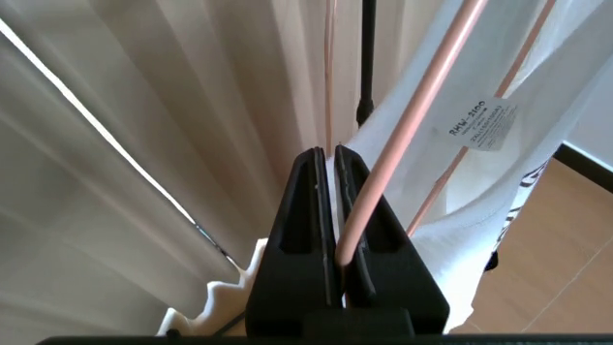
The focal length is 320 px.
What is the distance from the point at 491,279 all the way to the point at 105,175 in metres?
1.291

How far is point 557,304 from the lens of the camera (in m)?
1.100

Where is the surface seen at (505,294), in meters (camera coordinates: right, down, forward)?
(0.723, 0.441, 1.141)

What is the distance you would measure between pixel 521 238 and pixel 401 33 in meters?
0.950

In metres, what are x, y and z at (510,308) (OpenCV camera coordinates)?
(0.721, 0.481, 1.111)

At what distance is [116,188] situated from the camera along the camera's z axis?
27.72 inches

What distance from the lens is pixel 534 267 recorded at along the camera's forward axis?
1182 mm

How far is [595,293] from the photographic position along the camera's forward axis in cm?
110.4

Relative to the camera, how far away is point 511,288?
1.152m

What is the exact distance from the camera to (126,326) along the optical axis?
1062mm

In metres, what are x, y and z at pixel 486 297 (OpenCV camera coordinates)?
(0.653, 0.455, 1.142)

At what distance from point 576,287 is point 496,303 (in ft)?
0.945

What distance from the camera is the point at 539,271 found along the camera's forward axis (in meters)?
1.171

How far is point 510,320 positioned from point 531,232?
37.8 cm

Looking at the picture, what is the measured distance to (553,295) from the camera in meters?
1.119

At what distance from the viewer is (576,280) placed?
1.138 metres
